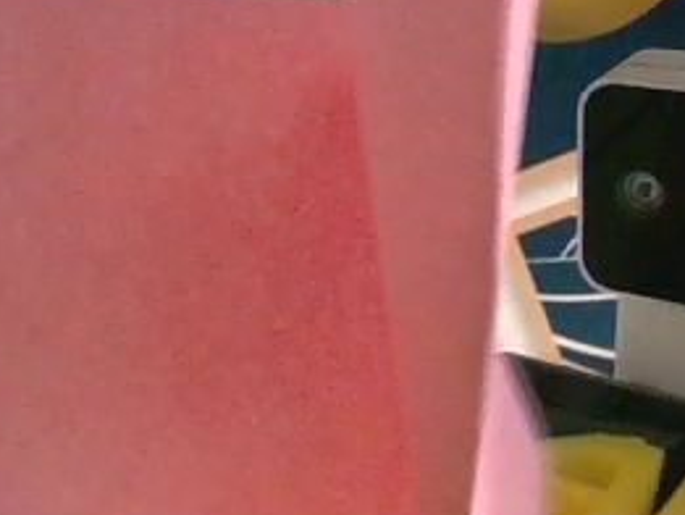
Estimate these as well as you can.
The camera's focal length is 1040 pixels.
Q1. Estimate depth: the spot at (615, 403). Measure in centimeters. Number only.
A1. 19.1

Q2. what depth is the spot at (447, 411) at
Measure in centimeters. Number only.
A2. 8.2

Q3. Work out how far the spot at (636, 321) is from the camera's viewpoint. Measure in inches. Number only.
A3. 8.0

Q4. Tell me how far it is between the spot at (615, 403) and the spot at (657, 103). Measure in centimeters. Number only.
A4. 5.6

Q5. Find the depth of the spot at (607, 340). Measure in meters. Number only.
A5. 0.720

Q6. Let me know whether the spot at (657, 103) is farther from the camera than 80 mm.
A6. Yes.

